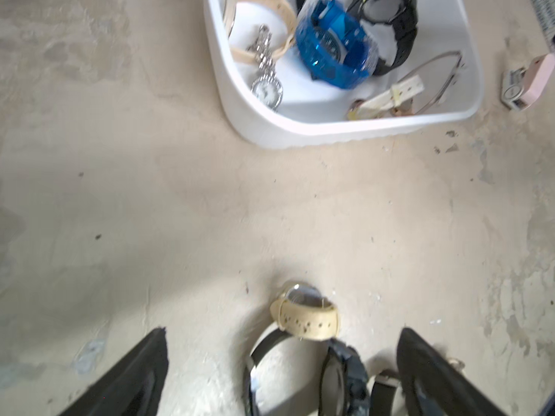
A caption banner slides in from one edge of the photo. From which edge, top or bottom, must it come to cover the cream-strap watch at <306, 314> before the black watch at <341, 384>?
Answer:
Top
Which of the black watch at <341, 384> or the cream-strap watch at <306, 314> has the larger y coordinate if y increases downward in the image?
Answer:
The black watch
